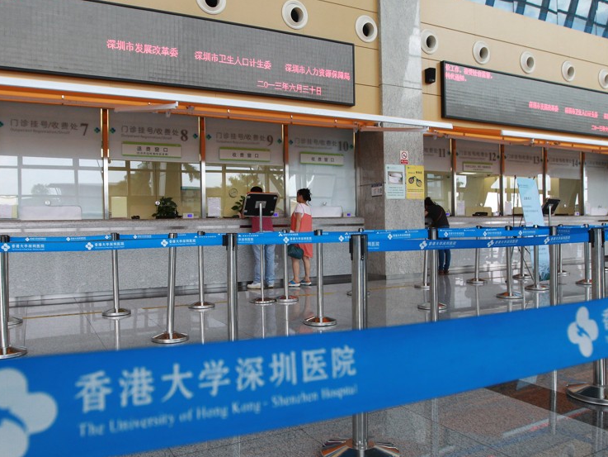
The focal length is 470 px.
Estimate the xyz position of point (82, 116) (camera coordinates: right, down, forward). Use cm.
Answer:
(-365, -184, 764)

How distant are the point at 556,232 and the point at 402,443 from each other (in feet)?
10.8

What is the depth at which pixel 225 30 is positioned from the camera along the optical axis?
7.40 m

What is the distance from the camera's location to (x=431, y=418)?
2.85 meters

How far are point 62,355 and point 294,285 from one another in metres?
7.33

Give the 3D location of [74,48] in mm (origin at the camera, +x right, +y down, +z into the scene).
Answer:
(-3131, -2453, 6309)

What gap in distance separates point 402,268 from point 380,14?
4.79 metres

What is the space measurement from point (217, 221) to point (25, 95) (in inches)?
127

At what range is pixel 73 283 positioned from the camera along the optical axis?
667 centimetres

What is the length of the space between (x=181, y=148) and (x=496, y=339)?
771cm

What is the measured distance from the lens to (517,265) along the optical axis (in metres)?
10.8

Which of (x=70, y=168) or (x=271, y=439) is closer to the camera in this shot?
(x=271, y=439)

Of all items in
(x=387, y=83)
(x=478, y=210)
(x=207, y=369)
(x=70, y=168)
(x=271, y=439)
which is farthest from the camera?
(x=478, y=210)

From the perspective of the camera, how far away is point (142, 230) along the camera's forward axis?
7.14 meters

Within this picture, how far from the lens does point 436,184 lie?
11297mm

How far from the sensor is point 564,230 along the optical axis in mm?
5044

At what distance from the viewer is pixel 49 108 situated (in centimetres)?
736

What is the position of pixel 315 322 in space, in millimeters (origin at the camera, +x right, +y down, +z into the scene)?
(119, 1012, 5103)

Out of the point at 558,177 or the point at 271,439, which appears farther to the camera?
the point at 558,177

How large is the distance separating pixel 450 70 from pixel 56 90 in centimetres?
741

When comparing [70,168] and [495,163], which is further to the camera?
[495,163]

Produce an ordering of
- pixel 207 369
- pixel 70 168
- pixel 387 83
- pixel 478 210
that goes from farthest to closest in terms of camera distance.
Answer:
pixel 478 210
pixel 387 83
pixel 70 168
pixel 207 369

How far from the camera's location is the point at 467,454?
241 centimetres
